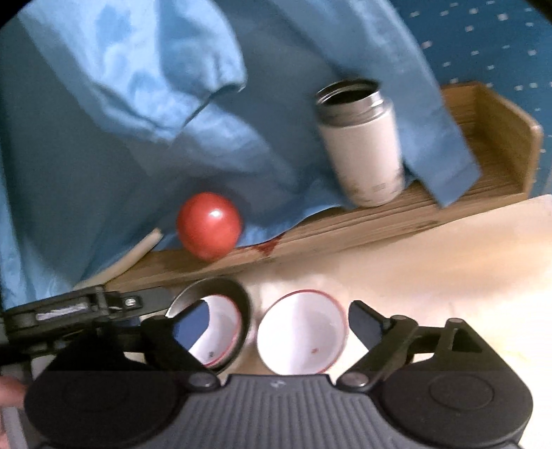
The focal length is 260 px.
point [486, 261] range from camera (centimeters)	18
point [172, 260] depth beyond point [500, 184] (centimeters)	14
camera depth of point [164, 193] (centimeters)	30
